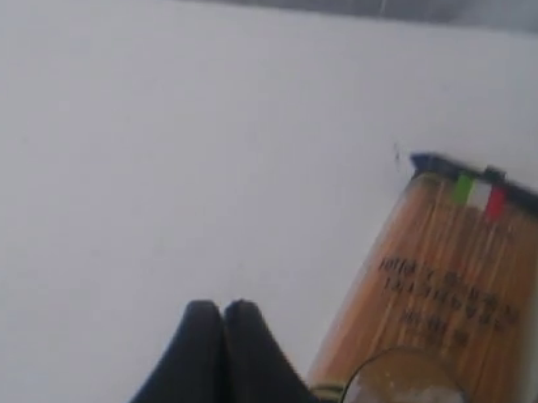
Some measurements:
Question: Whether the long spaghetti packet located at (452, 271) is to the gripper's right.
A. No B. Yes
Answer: B.

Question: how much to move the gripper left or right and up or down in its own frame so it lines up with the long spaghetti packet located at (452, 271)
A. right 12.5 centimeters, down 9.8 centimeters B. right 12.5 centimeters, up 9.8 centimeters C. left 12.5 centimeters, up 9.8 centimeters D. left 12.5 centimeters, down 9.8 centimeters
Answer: A.

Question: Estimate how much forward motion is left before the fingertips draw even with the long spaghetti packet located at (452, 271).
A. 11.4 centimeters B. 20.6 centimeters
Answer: B.

